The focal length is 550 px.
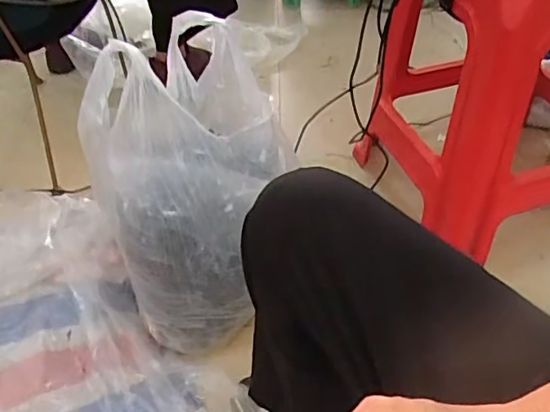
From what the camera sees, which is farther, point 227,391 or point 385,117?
point 385,117

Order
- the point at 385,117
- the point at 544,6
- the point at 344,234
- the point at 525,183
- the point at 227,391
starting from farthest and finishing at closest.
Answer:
the point at 385,117 > the point at 525,183 > the point at 227,391 > the point at 544,6 > the point at 344,234

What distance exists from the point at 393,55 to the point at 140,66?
0.516 metres

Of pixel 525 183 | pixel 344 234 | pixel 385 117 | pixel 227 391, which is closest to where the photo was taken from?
pixel 344 234

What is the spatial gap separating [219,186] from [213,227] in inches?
2.24

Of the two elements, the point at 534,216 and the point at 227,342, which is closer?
the point at 227,342

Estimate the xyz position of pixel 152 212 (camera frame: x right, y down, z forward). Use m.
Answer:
(-0.154, 0.008, 0.710)

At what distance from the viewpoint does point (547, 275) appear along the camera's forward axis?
954 millimetres

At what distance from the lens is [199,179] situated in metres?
0.708

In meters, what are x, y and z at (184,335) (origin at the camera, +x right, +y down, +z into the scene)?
(-0.134, 0.194, 0.836)

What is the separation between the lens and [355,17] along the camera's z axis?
1.689 metres

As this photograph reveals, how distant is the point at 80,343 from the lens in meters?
0.865

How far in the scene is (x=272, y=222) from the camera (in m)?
0.428

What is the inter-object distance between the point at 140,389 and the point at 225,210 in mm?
296

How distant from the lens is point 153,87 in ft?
2.199

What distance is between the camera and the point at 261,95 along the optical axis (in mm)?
833

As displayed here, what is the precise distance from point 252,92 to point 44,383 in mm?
518

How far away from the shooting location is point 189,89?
85.6cm

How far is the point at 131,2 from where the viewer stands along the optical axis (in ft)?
5.056

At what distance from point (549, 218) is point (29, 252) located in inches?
37.31

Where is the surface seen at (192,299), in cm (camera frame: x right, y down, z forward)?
(-11.6, 13.2, 79.3)

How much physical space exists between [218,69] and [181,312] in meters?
0.351

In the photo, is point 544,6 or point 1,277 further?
point 1,277
